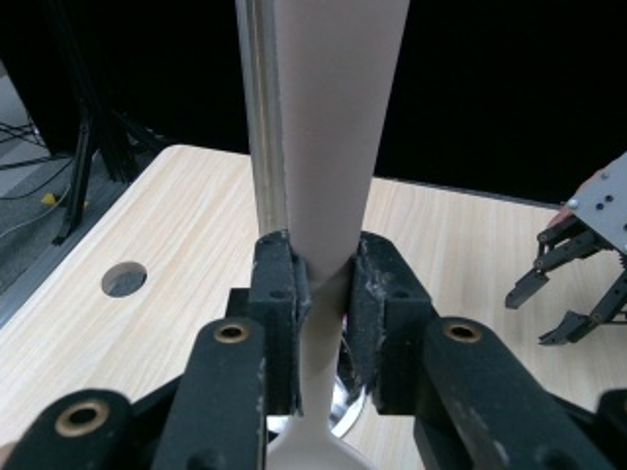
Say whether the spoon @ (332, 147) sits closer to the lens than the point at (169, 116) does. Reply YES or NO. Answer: YES.
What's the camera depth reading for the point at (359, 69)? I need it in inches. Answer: 2.4
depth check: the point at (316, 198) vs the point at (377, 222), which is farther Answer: point at (377, 222)
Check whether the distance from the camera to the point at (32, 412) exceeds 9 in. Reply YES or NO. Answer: YES.
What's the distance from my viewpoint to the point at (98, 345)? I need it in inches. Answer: 15.5
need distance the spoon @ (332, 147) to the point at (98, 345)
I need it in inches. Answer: 15.9
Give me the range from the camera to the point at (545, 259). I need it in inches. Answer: 14.8
